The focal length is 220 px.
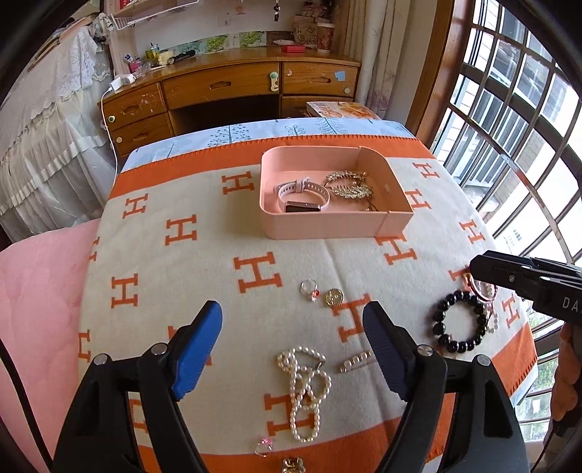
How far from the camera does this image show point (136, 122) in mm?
717

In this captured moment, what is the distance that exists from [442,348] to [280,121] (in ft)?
1.61

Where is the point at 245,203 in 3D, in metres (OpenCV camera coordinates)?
(-0.059, -0.058, 0.294)

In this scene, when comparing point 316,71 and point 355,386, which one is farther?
point 316,71

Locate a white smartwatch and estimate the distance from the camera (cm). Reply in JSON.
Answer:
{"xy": [304, 196], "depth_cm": 29.8}

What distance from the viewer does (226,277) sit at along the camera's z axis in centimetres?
23.6

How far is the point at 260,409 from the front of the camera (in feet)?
0.54

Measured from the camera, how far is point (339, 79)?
746 mm

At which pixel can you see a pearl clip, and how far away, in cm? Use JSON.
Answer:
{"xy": [356, 361], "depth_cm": 18.9}

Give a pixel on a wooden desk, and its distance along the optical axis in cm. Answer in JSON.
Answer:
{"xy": [226, 87], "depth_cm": 71.8}

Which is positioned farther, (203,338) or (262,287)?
(262,287)

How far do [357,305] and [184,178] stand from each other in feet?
1.02

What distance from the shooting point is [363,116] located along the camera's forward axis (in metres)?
0.68

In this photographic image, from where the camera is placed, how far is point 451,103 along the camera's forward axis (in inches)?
21.40

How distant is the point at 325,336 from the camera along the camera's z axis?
0.672 ft

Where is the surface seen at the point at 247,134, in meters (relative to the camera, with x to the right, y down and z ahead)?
(-0.082, -0.220, 0.396)

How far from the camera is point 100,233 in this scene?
26.2cm

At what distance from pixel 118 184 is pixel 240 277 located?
1.062 ft

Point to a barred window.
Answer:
(509, 109)

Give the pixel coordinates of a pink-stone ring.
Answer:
[263, 445]

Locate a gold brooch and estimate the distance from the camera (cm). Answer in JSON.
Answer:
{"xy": [334, 297], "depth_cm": 22.3}

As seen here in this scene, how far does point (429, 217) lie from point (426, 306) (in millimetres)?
146

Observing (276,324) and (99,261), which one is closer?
(276,324)
